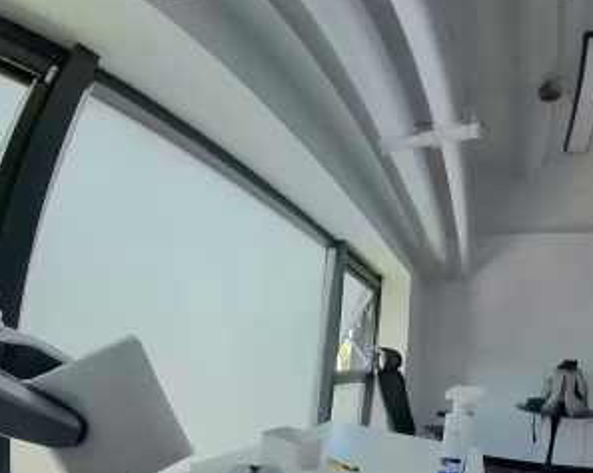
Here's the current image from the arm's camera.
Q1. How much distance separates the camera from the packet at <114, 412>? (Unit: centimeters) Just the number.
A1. 15.0

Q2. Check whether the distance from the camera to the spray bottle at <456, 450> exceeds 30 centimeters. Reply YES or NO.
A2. YES

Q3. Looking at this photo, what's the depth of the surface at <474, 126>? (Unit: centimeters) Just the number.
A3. 119.1

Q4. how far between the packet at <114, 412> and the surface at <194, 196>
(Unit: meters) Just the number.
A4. 1.046

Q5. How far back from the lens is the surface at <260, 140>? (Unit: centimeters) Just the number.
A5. 112.7

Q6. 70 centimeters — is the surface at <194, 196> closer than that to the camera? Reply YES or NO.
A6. NO

